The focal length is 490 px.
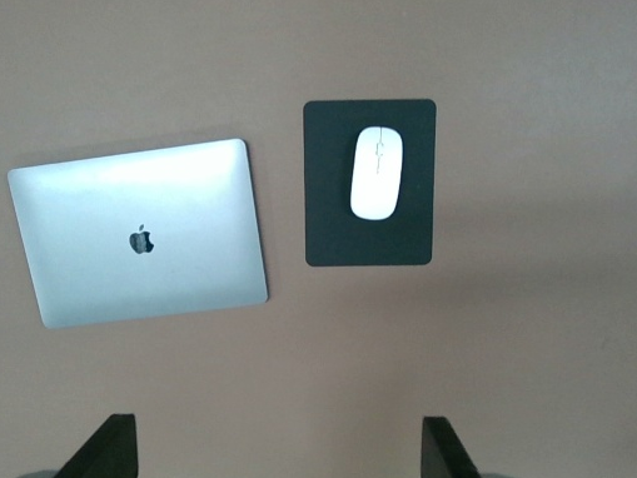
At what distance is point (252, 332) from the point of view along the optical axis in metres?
0.649

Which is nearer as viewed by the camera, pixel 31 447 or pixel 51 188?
pixel 51 188

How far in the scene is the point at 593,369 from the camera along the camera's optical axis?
2.184 feet

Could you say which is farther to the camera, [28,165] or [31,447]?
[31,447]

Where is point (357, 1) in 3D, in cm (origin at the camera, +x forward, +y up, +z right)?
(59.1, 28.4, 4.6)

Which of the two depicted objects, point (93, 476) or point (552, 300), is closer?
point (93, 476)

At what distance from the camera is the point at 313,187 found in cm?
62.2

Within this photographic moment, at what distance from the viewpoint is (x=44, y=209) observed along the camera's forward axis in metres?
0.613

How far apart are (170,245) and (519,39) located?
50.2 centimetres

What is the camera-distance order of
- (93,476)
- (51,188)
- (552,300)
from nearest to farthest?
(93,476), (51,188), (552,300)

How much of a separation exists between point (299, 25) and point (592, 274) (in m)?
0.495

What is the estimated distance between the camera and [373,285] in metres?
0.643

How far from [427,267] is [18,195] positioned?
1.757 ft

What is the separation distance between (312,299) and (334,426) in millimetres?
187

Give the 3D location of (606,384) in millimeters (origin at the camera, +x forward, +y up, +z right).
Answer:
(669, -203, 400)

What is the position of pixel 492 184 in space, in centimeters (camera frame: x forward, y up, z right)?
(62.6, 6.9, 22.2)

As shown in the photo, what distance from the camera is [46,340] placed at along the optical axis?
64.5 cm

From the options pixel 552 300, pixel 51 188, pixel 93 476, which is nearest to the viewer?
pixel 93 476

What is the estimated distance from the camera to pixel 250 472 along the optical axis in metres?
0.680

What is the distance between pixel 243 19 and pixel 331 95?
13.8 centimetres

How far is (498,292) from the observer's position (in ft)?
2.122

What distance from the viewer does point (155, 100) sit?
60.3cm

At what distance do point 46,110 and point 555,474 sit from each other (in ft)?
2.790
